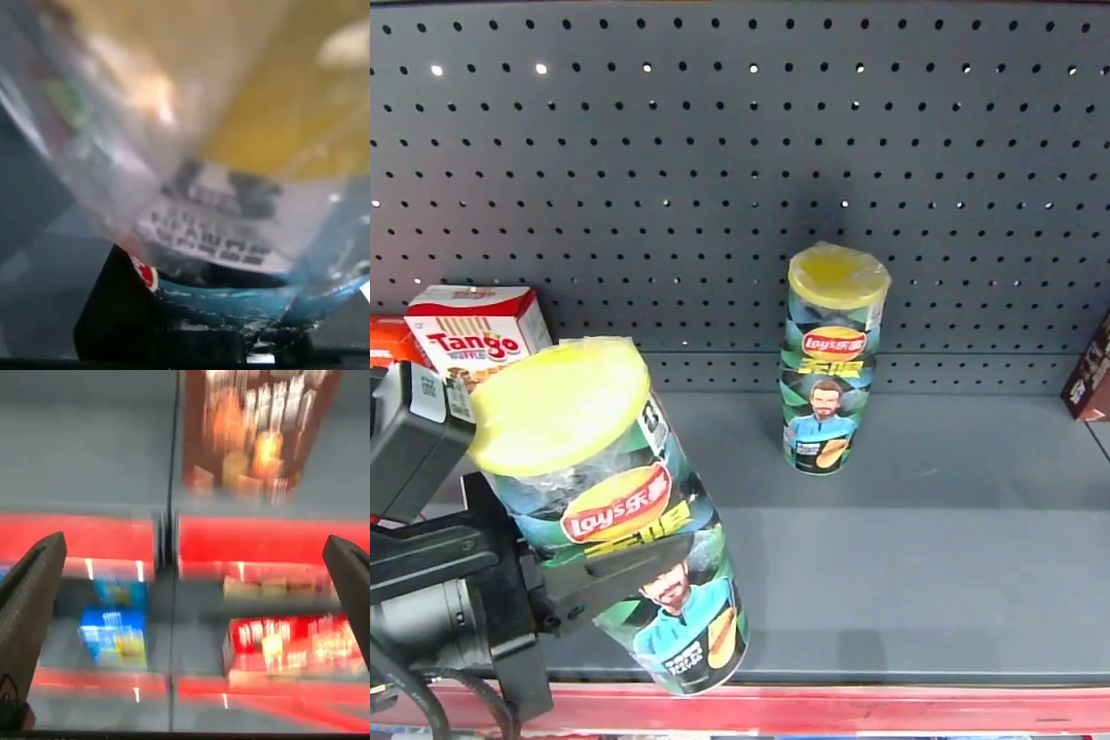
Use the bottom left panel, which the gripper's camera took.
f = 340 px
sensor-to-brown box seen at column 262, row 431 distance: 0.23 m
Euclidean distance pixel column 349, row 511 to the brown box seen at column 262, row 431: 0.09 m
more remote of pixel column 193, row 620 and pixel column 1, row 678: pixel column 193, row 620
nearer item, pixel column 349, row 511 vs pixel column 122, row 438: pixel column 349, row 511
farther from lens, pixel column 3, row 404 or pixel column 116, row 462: pixel column 3, row 404
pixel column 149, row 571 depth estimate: 0.28 m
